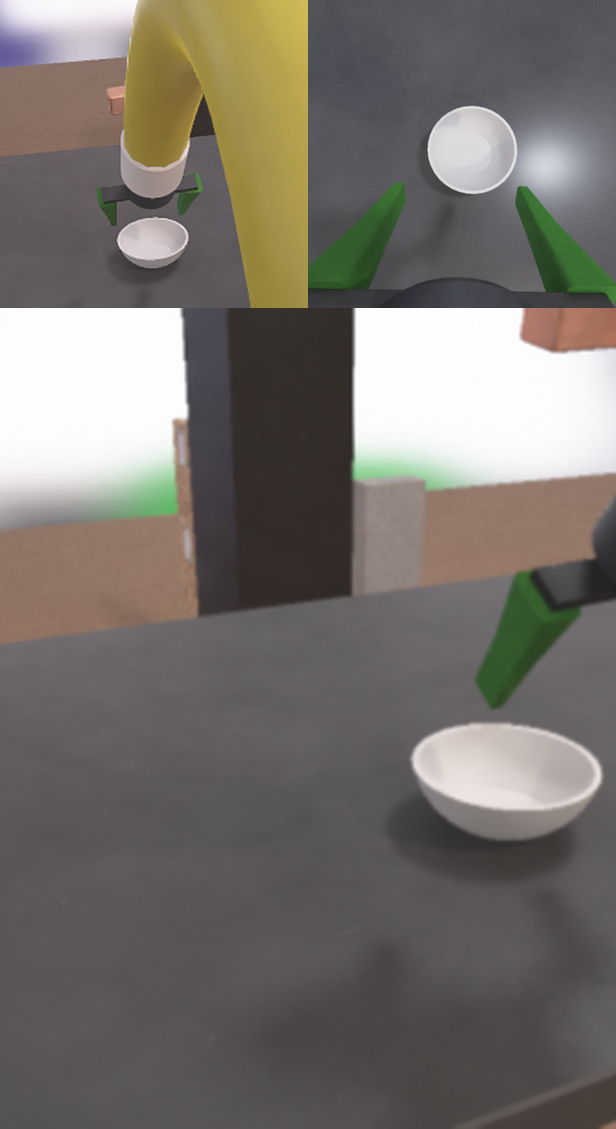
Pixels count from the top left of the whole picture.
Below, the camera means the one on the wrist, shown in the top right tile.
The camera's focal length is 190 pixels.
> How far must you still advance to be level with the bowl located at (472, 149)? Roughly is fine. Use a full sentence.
For the fingertips to be even with the bowl located at (472, 149), the arm must advance 11 centimeters.
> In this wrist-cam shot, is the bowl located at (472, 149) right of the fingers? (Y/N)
Y.
